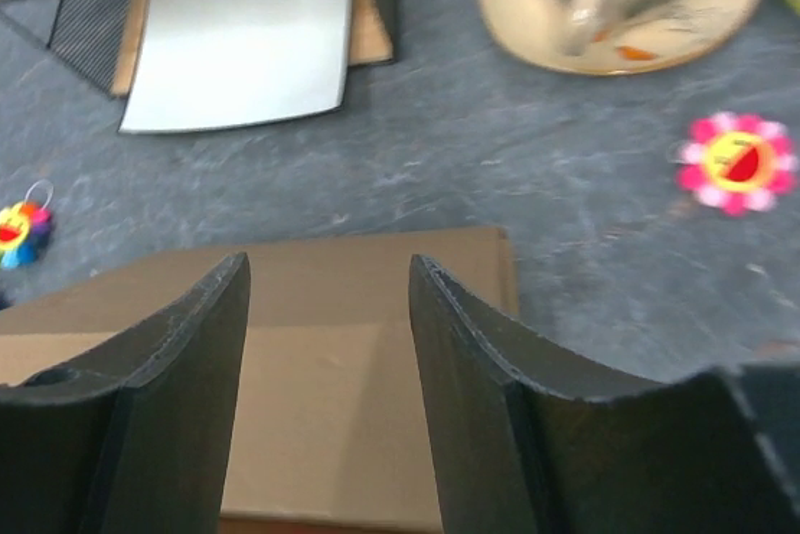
Would you disagree or agree that, from the camera's view, the flower toy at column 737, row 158 is not on the gripper's left? -> Agree
Would the flower toy mostly fit inside a crop of the image's left half? -> No
